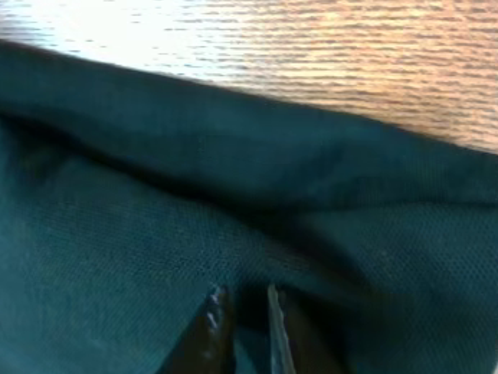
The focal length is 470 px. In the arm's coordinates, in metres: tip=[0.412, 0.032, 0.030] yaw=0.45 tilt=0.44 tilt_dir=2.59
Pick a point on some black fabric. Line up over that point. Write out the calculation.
Black fabric: pixel (49, 189)
Spot straight below the gripper: (281, 272)
Gap right in the picture ≈ -0.072 m
Gap up in the picture ≈ 0.017 m
Picture right, in the arm's axes = (cos(yaw), sin(yaw)) = (cos(0.45), sin(0.45)) = (0.900, 0.435)
Picture up, in the arm's axes = (-sin(yaw), cos(yaw)) = (-0.435, 0.900)
Move = gap right × picture right + gap up × picture up = -0.072 × (0.900, 0.435) + 0.017 × (-0.435, 0.900) = (-0.072, -0.016) m
Target = tip + move = (0.412, 0.032) + (-0.072, -0.016) = (0.340, 0.016) m
Length of the move = √((-0.072)² + (-0.016)²) = 0.074 m
Lined up to begin with (within 0.02 m)? 0.074 ≥ 0.02, so no
